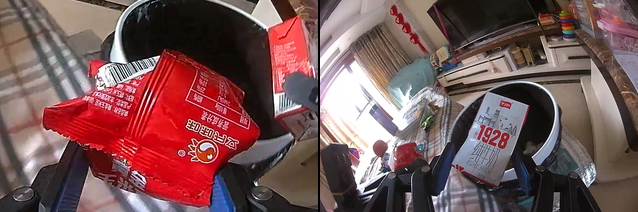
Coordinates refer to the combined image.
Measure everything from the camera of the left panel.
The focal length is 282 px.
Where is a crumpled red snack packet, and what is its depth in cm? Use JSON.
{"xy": [156, 122], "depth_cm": 9.6}
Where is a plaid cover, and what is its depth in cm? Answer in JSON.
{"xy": [29, 48], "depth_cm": 22.6}
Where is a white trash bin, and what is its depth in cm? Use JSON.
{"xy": [120, 35], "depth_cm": 23.6}
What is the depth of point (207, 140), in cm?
9.5
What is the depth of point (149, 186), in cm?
9.5
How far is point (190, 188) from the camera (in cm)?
9.3
